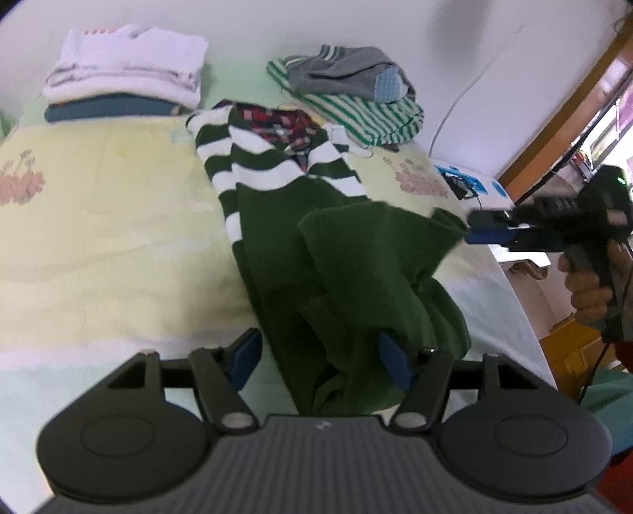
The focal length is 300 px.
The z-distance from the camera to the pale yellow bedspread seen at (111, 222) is 224 millimeters.
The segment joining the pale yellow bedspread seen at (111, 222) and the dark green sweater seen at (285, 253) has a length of 174 millimeters.
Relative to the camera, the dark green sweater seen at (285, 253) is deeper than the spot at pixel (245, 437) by 202 millimeters.
